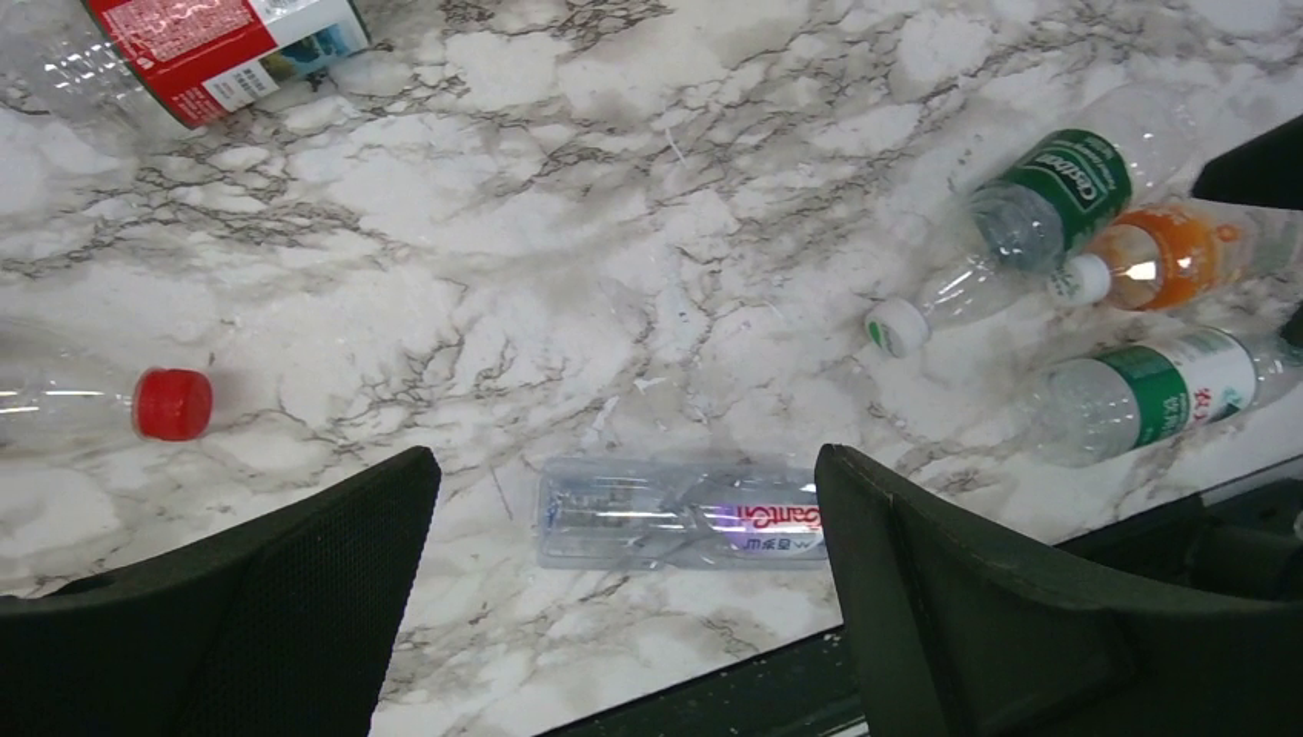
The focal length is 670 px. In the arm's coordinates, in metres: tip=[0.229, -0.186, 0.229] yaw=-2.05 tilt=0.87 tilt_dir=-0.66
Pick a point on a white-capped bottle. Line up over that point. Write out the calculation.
White-capped bottle: at (1097, 165)
Spot straight below the gripper: (555, 401)
Gap right in the picture ≈ 0.296 m
Gap up in the picture ≈ 0.131 m
Picture right, in the arm's axes = (cos(yaw), sin(yaw)) = (cos(-2.05), sin(-2.05)) = (-0.461, -0.887)
Picture up, in the arm's axes = (-sin(yaw), cos(yaw)) = (0.887, -0.461)
Move = gap right * picture right + gap up * picture up = 0.296 * (-0.461, -0.887) + 0.131 * (0.887, -0.461) = (-0.020, -0.323) m
Goal = tip + move = (0.229, -0.186) + (-0.020, -0.323) = (0.209, -0.509) m
Length of the move = sqrt((-0.020)^2 + (-0.323)^2) = 0.324 m
Already lined up (within 0.02 m)? 0.324 >= 0.02, so no
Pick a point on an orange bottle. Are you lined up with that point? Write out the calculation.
Orange bottle: at (1182, 246)
Spot straight below the gripper: (555, 401)
Gap right in the picture ≈ 0.355 m
Gap up in the picture ≈ 0.089 m
Picture right, in the arm's axes = (cos(yaw), sin(yaw)) = (cos(-2.05), sin(-2.05)) = (-0.461, -0.887)
Picture up, in the arm's axes = (-sin(yaw), cos(yaw)) = (0.887, -0.461)
Move = gap right * picture right + gap up * picture up = 0.355 * (-0.461, -0.887) + 0.089 * (0.887, -0.461) = (-0.085, -0.356) m
Goal = tip + move = (0.229, -0.186) + (-0.085, -0.356) = (0.144, -0.542) m
Length of the move = sqrt((-0.085)^2 + (-0.356)^2) = 0.366 m
Lined up (within 0.02 m)? 0.366 >= 0.02, so no
